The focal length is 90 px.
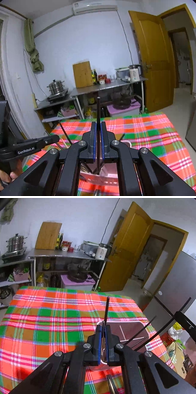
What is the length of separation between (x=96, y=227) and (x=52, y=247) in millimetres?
811

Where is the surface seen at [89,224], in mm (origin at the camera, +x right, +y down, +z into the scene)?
(-171, -1204, 1221)

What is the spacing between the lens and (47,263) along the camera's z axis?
1.205 meters

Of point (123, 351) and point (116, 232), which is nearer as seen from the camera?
point (123, 351)

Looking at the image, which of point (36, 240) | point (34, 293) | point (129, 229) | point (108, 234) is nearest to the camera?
point (34, 293)

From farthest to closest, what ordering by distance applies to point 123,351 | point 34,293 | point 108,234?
1. point 108,234
2. point 34,293
3. point 123,351

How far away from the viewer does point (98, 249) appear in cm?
123.3

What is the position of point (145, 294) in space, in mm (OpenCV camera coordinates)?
(1476, -72, 2638)

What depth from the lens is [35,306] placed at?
0.339 m

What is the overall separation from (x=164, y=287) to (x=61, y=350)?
125.4cm

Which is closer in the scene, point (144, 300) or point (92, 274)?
point (92, 274)

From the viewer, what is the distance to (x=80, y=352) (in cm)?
6.8

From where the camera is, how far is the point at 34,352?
195mm

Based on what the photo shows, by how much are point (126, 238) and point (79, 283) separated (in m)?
1.115

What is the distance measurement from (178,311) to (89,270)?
165.6 centimetres

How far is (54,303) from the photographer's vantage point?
39.7 centimetres

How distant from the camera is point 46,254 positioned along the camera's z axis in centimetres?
91.4

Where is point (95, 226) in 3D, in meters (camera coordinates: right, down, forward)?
(-0.062, -1.221, 1.291)

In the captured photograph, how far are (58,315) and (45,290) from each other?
0.660 feet

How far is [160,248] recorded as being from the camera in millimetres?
2410

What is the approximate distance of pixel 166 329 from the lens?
966mm

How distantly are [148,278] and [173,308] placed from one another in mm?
2160

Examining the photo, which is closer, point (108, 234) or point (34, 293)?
point (34, 293)
